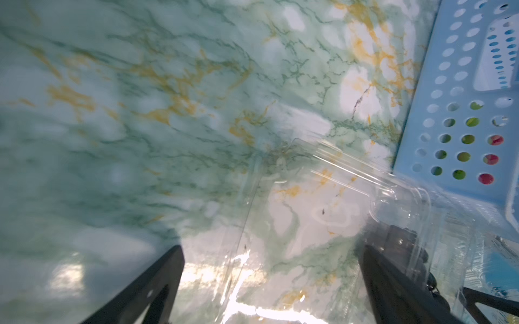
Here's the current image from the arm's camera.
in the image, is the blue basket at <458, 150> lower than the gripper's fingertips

no

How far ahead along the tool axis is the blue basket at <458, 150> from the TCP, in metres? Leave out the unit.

0.081

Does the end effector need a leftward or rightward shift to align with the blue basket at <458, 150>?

right

